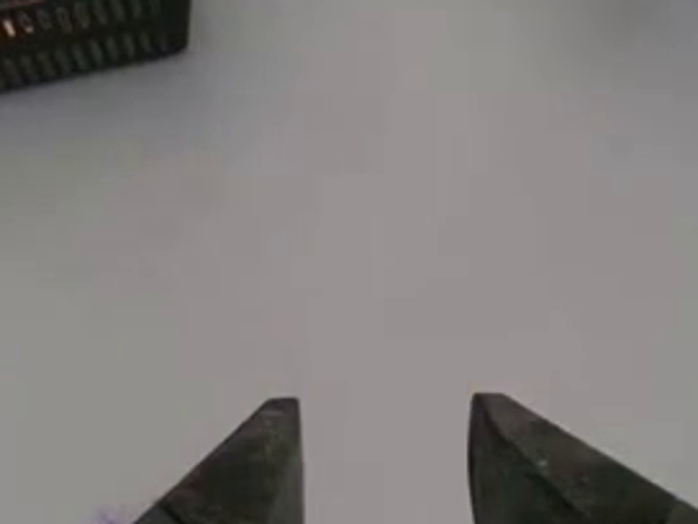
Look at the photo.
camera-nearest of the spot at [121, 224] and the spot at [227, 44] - the spot at [121, 224]
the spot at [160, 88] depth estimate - 35.1 centimeters
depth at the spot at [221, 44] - 36.4 centimeters
